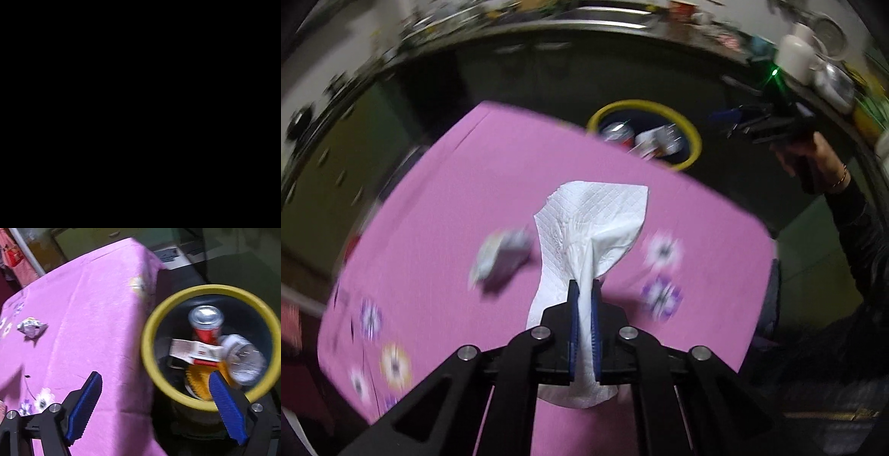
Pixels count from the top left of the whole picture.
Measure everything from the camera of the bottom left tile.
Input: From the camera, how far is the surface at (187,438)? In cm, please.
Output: Maybe 70.4 centimeters.
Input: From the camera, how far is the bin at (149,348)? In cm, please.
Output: Maybe 26.4 centimeters.
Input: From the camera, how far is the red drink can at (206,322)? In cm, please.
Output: Maybe 28.1 centimeters.
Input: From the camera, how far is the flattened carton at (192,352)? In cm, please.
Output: Maybe 25.5 centimeters.
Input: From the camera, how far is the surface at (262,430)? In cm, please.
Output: Maybe 5.1 centimeters.
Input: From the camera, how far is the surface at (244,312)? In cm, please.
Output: Maybe 26.4 centimeters.
